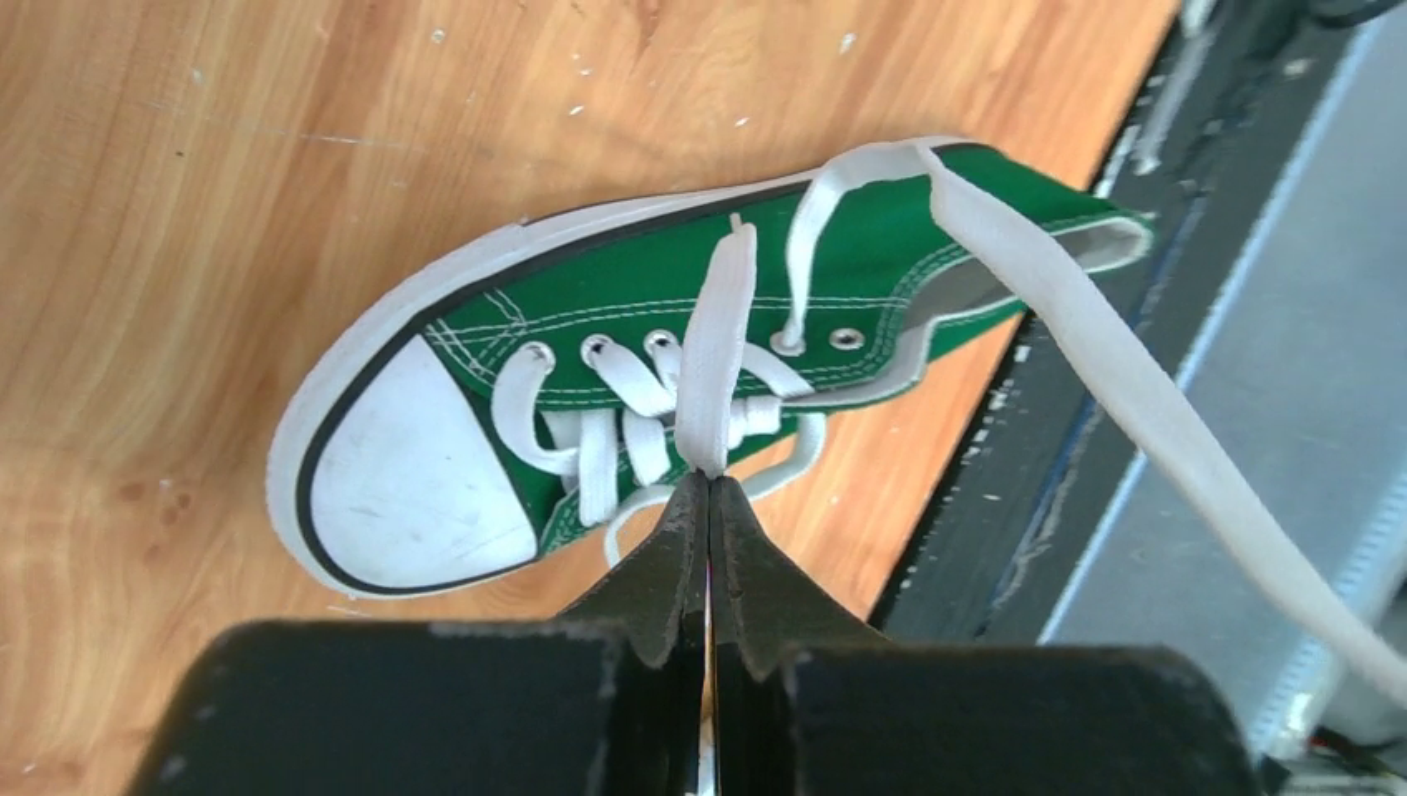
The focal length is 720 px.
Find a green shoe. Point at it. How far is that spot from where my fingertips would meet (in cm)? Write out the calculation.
Where the fingertips would meet: at (709, 489), depth ≈ 14.9 cm
Green shoe: at (477, 435), depth ≈ 18.3 cm
Forward = object depth - fingertip depth = 18.3 - 14.9 = 3.4 cm
Right of the fingertips ≈ -6.0 cm
Down from the fingertips ≈ -1.0 cm
Distance = √(forward² + right² + down²) = √(3.4² + (-6.0)² + (-1.0)²) = 7.0 cm
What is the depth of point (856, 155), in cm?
22.6
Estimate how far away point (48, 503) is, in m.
0.182
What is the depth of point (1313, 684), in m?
0.608
